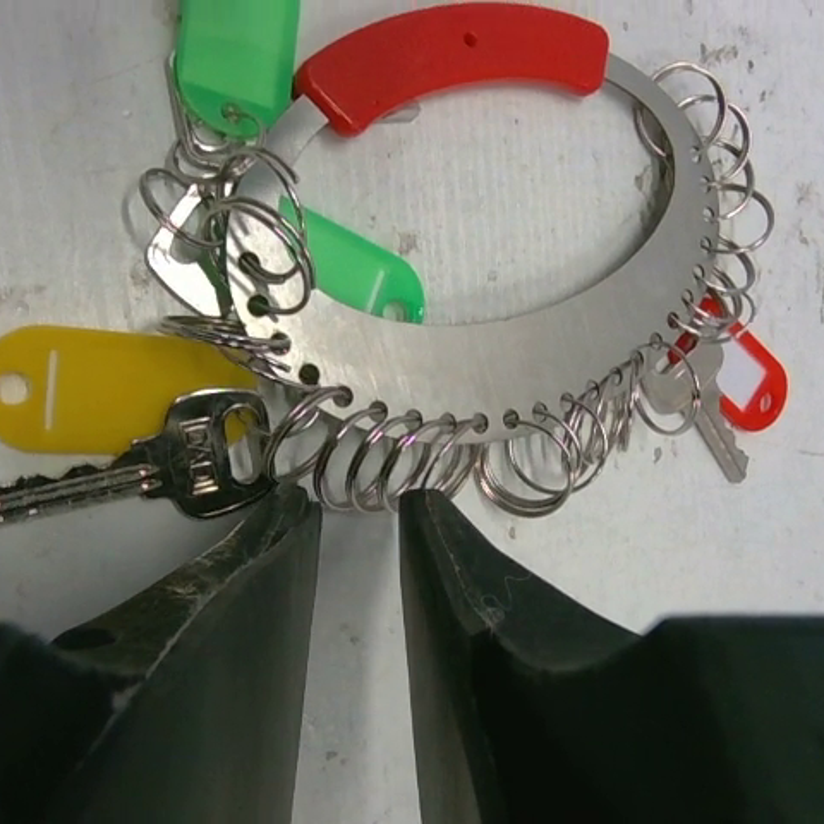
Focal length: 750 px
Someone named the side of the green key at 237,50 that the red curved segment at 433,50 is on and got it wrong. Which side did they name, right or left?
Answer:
Left.
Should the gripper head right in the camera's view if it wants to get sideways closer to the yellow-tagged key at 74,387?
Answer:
No.
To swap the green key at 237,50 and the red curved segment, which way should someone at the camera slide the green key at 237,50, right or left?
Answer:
Right.
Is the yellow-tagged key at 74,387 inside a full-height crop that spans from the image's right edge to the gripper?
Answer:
No.
